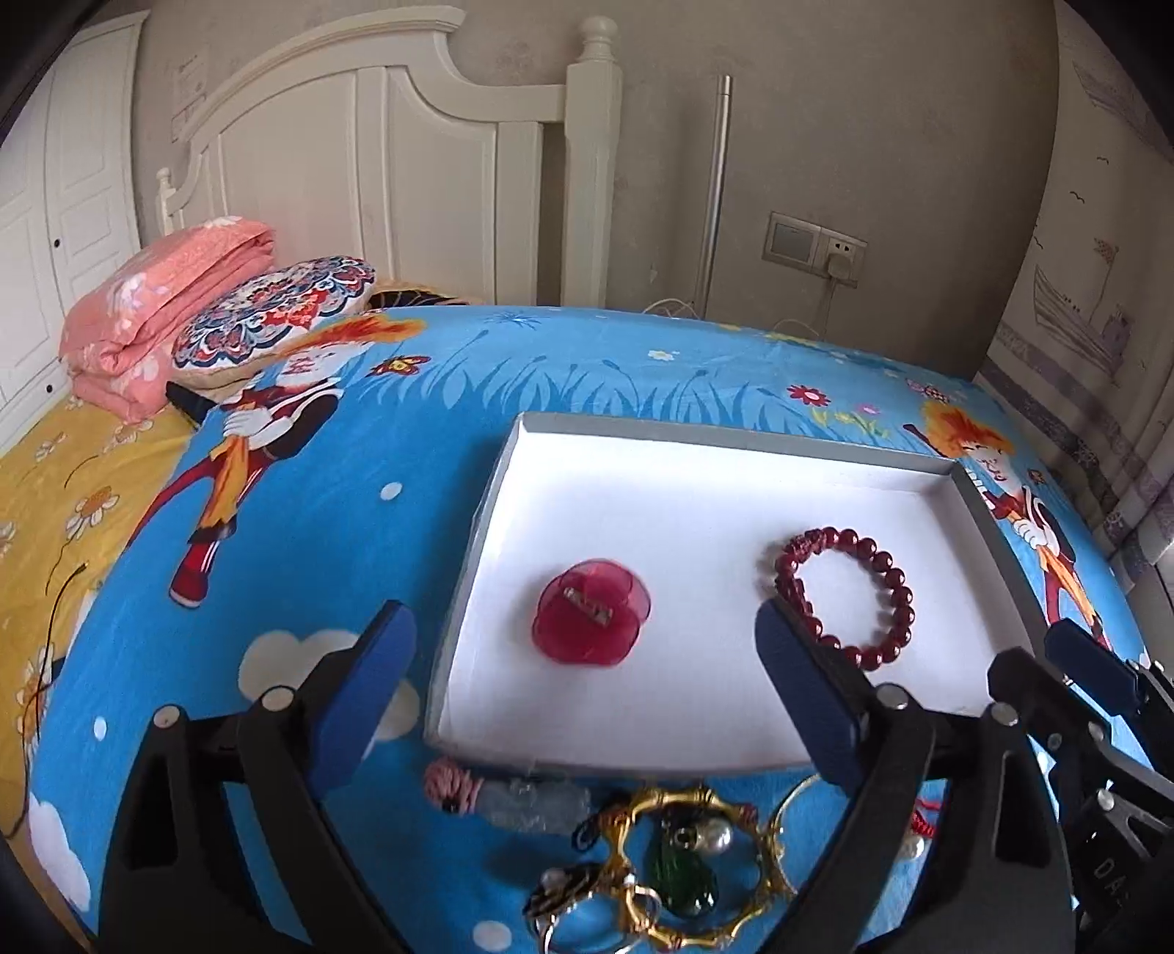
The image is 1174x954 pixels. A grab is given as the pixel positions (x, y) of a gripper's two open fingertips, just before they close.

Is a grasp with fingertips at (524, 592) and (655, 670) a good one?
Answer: Yes

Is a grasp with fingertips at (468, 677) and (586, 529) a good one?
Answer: No

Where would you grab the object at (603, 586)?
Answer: [[512, 621], [672, 636]]

